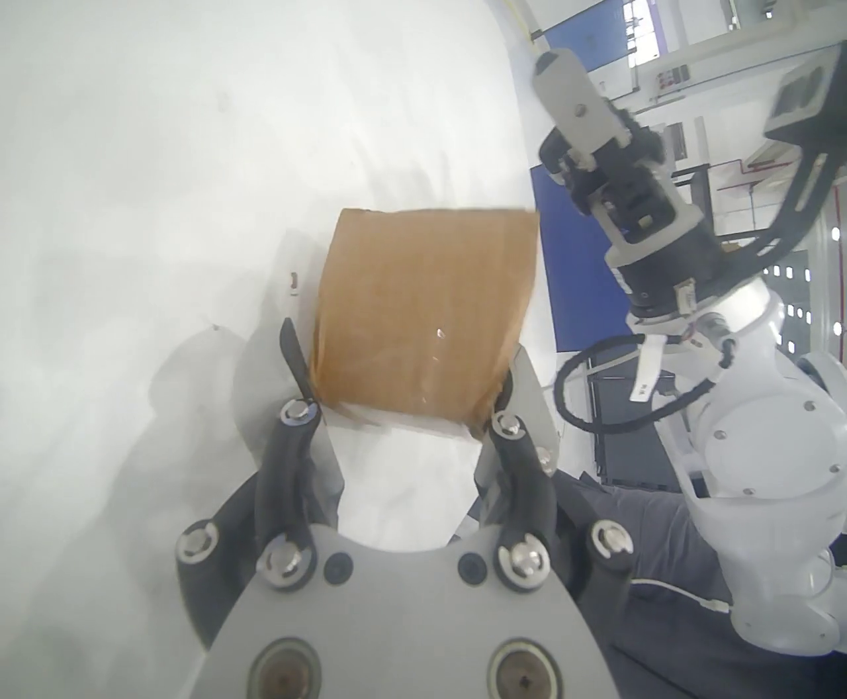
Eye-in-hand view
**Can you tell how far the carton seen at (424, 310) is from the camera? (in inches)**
4.3 in

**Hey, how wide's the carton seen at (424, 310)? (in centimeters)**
7.3 cm

